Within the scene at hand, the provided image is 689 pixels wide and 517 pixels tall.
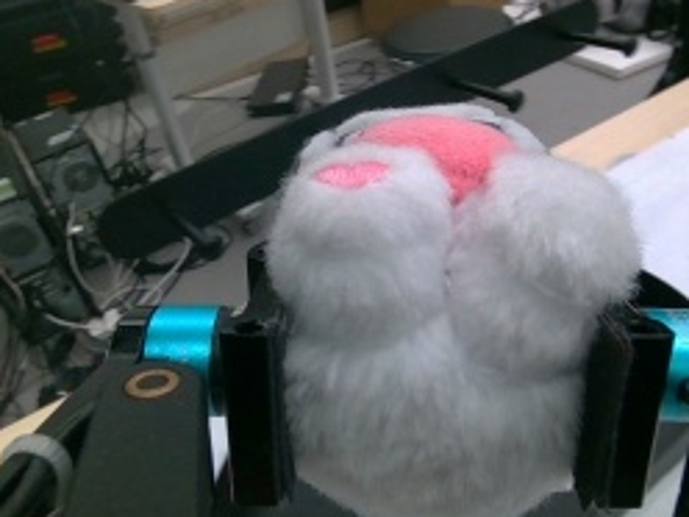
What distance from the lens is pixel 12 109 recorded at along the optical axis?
243.6cm

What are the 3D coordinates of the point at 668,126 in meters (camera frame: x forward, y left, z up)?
(0.579, -0.318, 0.130)

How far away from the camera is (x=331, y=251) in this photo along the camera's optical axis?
0.08m

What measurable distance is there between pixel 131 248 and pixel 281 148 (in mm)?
66

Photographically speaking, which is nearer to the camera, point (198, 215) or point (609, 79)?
point (198, 215)

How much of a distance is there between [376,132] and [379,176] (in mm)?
28

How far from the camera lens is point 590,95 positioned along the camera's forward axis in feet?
6.49

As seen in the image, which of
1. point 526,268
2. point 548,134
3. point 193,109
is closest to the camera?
point 526,268

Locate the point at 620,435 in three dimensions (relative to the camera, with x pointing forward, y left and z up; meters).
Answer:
(0.078, -0.037, -0.023)

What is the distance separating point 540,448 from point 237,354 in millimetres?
43

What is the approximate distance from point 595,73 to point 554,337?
7.556 ft

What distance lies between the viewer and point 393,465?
0.08 metres

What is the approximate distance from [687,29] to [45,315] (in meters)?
1.59

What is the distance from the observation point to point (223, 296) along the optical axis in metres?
1.48

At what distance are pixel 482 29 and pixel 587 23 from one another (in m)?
1.15

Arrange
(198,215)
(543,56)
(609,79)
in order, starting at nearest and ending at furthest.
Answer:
(198,215)
(543,56)
(609,79)

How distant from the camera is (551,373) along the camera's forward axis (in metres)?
0.08

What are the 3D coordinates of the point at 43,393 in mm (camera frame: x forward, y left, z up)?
(1306, 644, -288)

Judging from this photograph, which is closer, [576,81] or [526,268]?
[526,268]

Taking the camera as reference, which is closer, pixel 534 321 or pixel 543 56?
pixel 534 321

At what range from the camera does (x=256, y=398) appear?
80 mm

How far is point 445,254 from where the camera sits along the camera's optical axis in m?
0.08

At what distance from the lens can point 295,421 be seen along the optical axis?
0.08 metres
